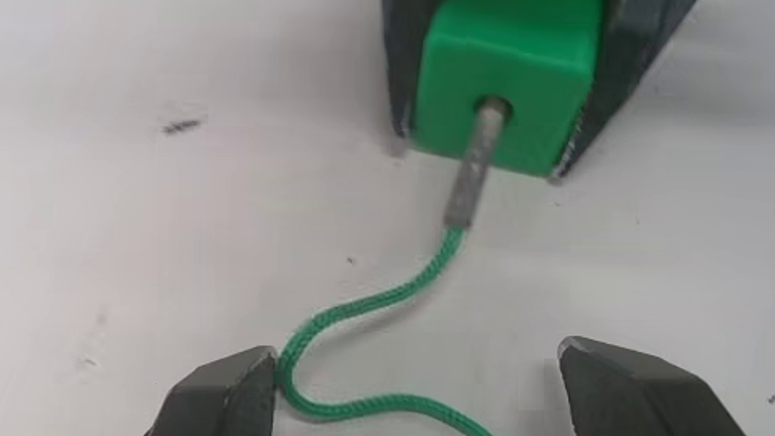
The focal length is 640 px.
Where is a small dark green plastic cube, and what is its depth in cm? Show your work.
Position in the image: (515, 28)
Opposite edges: (426, 38), (593, 73)
Apparent span = √((593 - 426)² + (73 - 38)²) = 171 px
Real span ≈ 2.8 cm
Distance from the camera = focal length · real span / apparent span = 640 · 2.8 / 171 = 10.5 cm
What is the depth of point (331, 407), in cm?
10.6
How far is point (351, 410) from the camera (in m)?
0.11
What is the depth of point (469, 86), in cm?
11.1
